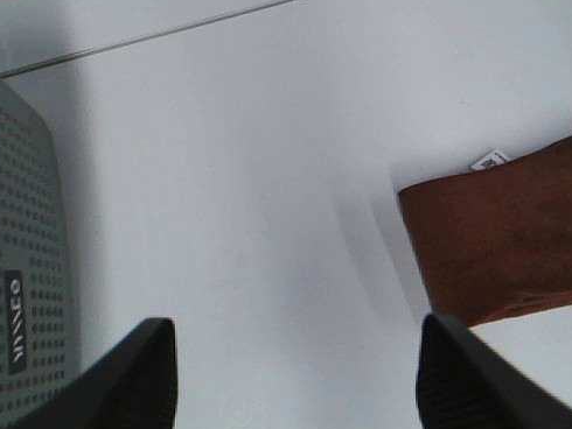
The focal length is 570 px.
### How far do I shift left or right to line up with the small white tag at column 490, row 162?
155 mm right

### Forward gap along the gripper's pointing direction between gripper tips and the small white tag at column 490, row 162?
325 mm

